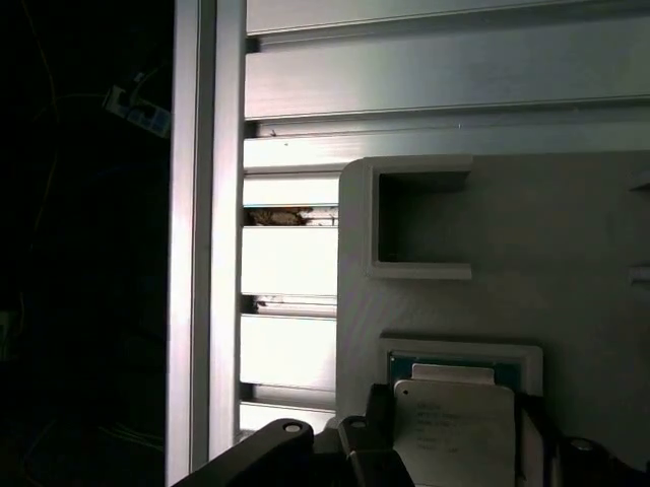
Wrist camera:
<question>Where in the image can you see the cpu?</question>
<answer>x=452, y=431</answer>
<question>Depth estimate for pixel x=641, y=237, please. Reply in plain English.</question>
<answer>Estimated at 14.2 centimeters.</answer>
